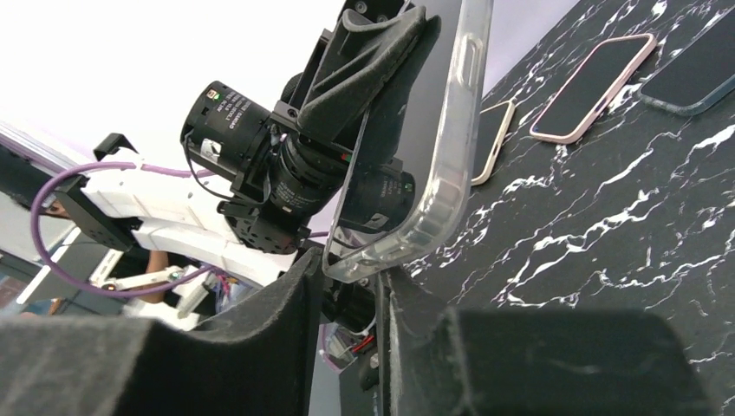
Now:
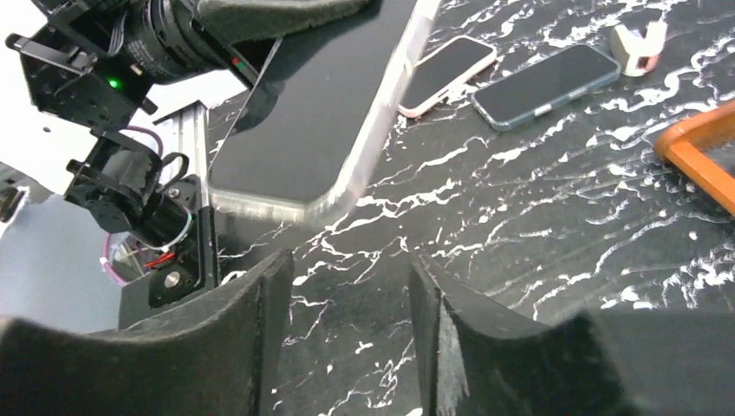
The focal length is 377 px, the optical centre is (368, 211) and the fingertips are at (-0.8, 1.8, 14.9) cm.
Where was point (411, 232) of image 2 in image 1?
[610, 263]
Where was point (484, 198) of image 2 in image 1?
[700, 197]
